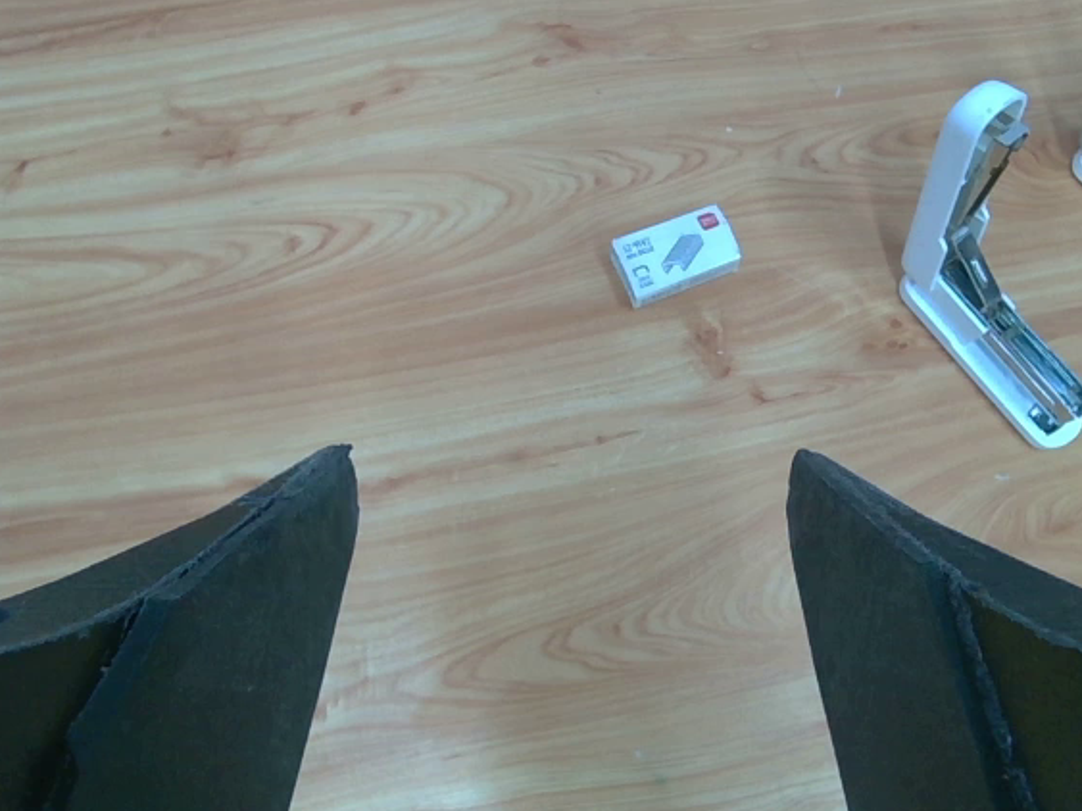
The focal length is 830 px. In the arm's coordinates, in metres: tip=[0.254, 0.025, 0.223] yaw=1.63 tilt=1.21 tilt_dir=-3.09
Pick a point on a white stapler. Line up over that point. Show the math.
White stapler: at (956, 298)
Spot straight below the gripper: (557, 569)
Offset right in the picture ≈ 0.177 m
Offset up in the picture ≈ 0.119 m
Picture right, in the arm's axes = (cos(yaw), sin(yaw)) = (cos(1.63), sin(1.63)) = (-0.059, 0.998)
Picture up, in the arm's axes = (-sin(yaw), cos(yaw)) = (-0.998, -0.059)
Move = offset right · picture right + offset up · picture up = 0.177 · (-0.059, 0.998) + 0.119 · (-0.998, -0.059) = (-0.129, 0.170) m
New position = tip + move = (0.254, 0.025) + (-0.129, 0.170) = (0.125, 0.195) m
Length of the move = √((-0.129)² + 0.170²) = 0.213 m
Already lined up (within 0.02 m)? 0.213 ≥ 0.02, so no
